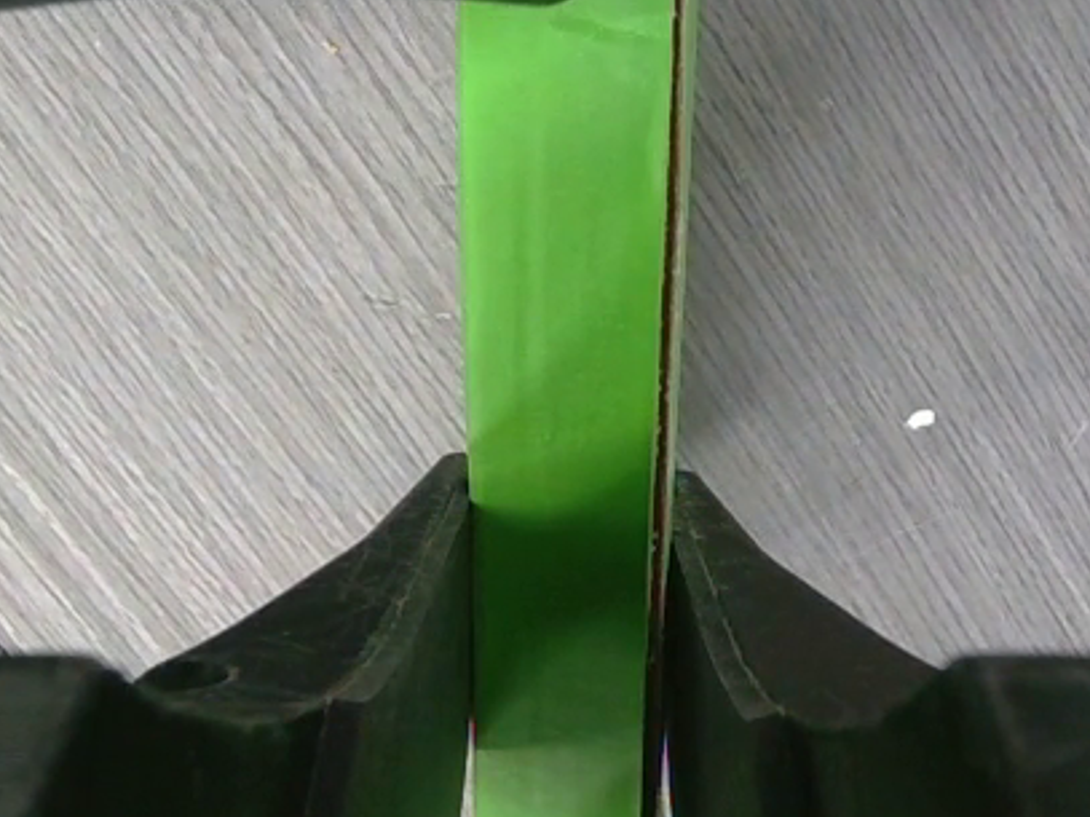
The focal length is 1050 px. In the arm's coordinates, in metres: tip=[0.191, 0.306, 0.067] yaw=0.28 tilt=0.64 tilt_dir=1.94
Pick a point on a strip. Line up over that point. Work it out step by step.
Strip: pixel (569, 172)
Where the gripper would land: (568, 484)
Error right in the picture ~ 0.003 m
Error up in the picture ~ 0.046 m
Picture right, in the arm's axes = (cos(yaw), sin(yaw)) = (cos(0.28), sin(0.28)) = (0.961, 0.276)
Picture up, in the arm's axes = (-sin(yaw), cos(yaw)) = (-0.276, 0.961)
Move = error right * picture right + error up * picture up = 0.003 * (0.961, 0.276) + 0.046 * (-0.276, 0.961) = (-0.010, 0.045) m
Target = tip + move = (0.191, 0.306) + (-0.010, 0.045) = (0.181, 0.351) m
Length of the move = sqrt((-0.010)**2 + 0.045**2) = 0.046 m
Lined up before the move (within 0.02 m)? 0.046 >= 0.02, so no
